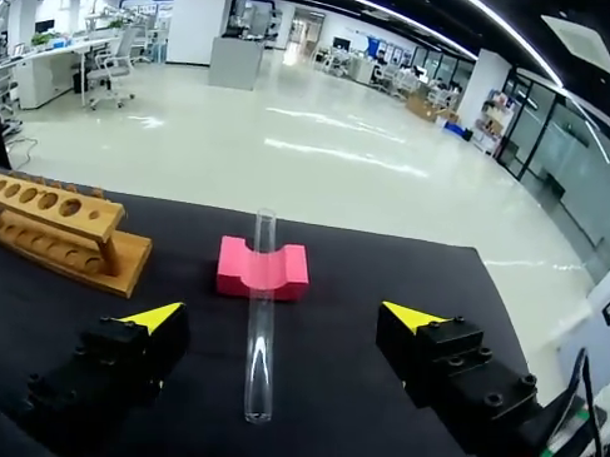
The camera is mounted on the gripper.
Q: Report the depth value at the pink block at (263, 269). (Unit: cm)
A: 23.9
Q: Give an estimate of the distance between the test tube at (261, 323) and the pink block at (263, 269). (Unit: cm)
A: 5.0
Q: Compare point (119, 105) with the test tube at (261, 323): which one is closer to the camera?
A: test tube at (261, 323)
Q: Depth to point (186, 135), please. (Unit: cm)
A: 201.5
